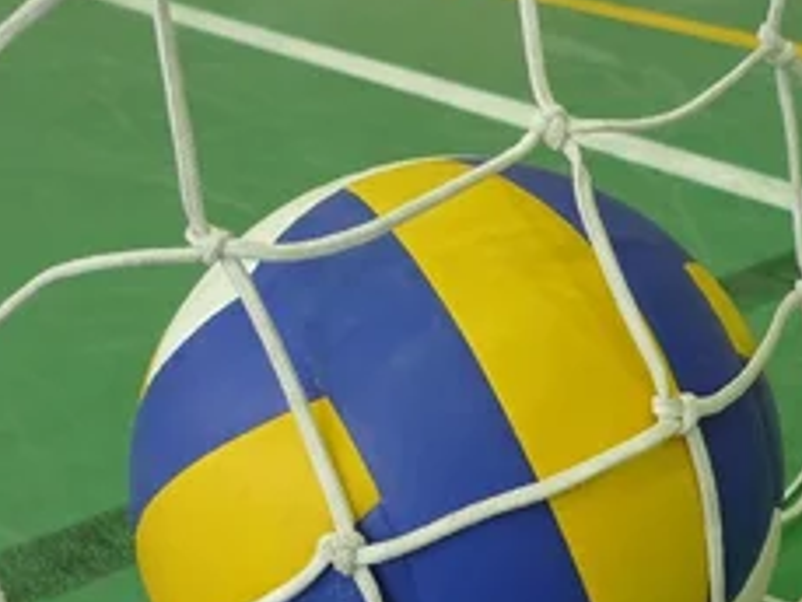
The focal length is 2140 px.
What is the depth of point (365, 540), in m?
0.67
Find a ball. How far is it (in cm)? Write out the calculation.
Position in the image: (425, 446)
Endpoints: (152, 593), (747, 355)
Apparent size = sqrt((747 - 152)^2 + (593 - 355)^2) = 641 px
Physical size ≈ 20.6 cm
Distance = focal length * physical size / apparent size = 2140 * 20.6 / 641 = 68.8 cm
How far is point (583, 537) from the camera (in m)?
0.68
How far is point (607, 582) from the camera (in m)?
0.69
